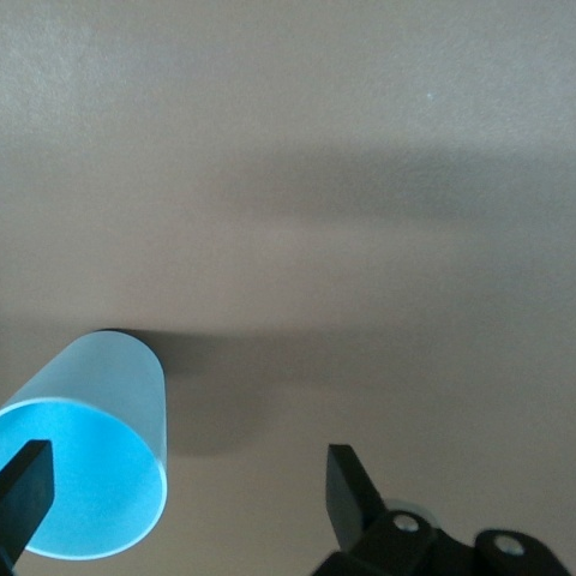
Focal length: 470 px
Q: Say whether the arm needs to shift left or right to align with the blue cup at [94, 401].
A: Left
